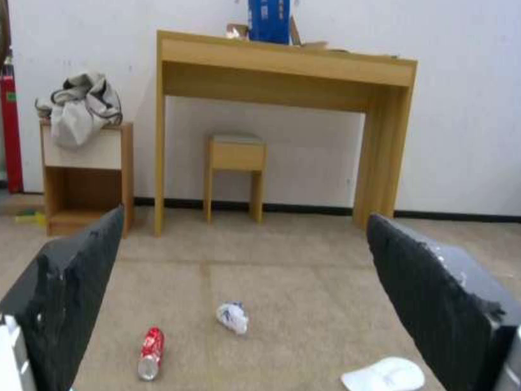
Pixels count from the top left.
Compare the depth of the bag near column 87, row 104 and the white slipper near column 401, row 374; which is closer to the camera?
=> the white slipper
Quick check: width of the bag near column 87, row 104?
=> approximately 0.317 m
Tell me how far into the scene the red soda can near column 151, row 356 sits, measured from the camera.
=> approximately 0.876 m
